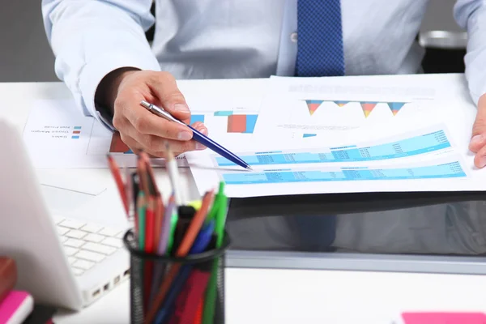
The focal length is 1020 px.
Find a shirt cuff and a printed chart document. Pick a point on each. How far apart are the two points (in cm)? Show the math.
Shirt cuff: pixel (103, 70), depth ≈ 126.0 cm
Printed chart document: pixel (95, 140), depth ≈ 125.0 cm
Gap in the image plane ≈ 8.6 cm
Depth gap = 126.0 − 125.0 = 1.0 cm
Straight-line distance = √(gap in the image plane² + depth gap²) = √(8.6² + 1.0²) = 8.7 cm
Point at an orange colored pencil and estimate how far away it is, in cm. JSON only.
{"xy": [118, 181], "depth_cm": 80.9}
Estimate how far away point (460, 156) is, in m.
1.17
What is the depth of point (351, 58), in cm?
152.5
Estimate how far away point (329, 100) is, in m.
1.31
